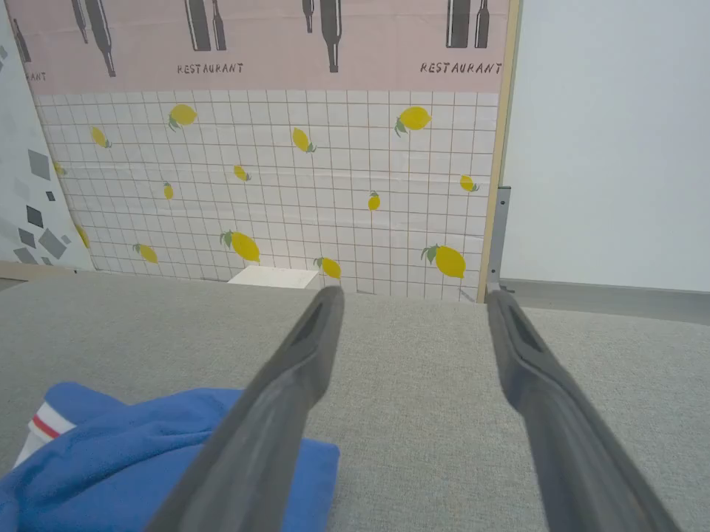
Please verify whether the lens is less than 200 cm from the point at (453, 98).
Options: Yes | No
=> Yes
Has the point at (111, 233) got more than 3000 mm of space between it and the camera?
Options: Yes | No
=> No
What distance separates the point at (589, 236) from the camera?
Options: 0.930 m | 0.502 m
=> 0.930 m
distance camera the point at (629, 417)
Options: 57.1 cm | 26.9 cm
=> 26.9 cm
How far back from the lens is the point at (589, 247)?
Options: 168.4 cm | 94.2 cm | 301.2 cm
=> 94.2 cm
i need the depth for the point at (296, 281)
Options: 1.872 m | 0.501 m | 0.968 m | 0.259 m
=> 0.968 m
